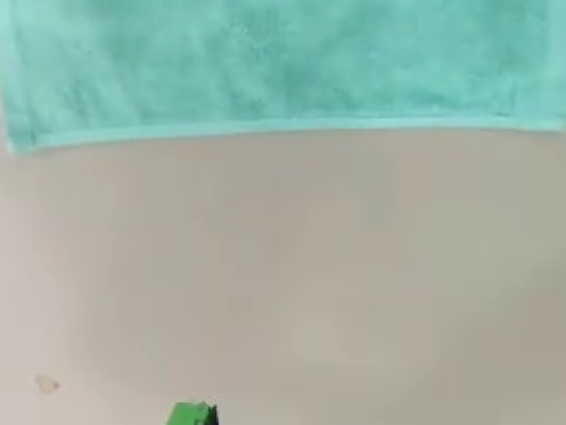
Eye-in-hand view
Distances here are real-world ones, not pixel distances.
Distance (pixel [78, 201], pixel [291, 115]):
0.151 metres.
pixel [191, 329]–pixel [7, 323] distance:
0.147 metres.
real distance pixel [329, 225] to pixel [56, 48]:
0.195 metres.
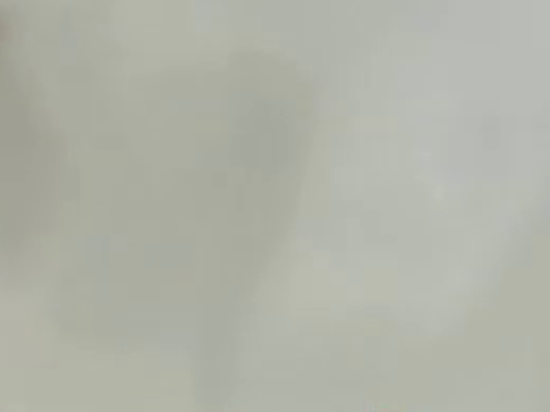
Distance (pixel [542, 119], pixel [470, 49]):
0.082 metres.
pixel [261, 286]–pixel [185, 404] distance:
0.090 metres.
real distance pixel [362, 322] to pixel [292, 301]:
0.045 metres.
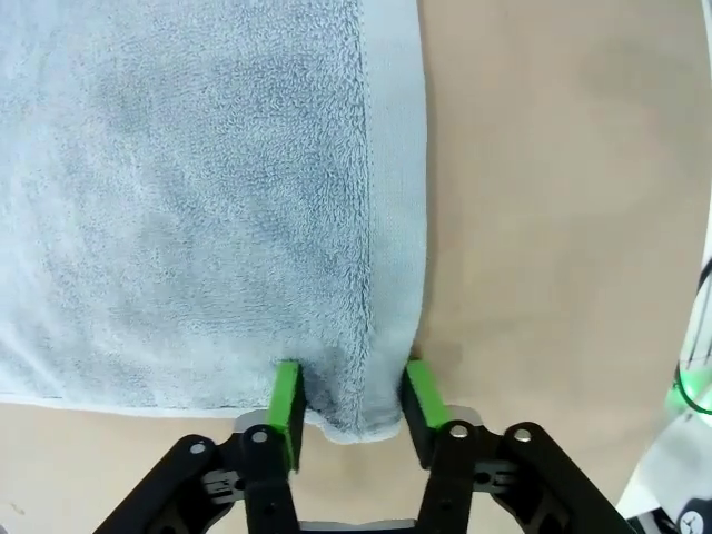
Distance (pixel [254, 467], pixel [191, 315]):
0.076 metres.
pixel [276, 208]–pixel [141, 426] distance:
0.131 metres.
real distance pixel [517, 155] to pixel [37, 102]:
0.187 metres.
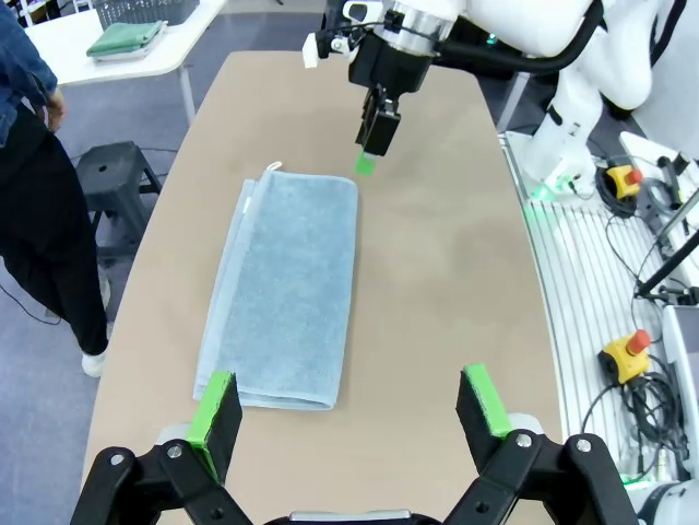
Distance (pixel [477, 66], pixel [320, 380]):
2.657 metres.
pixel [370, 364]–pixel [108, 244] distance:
1.530 metres.
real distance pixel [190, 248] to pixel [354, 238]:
0.235 metres.
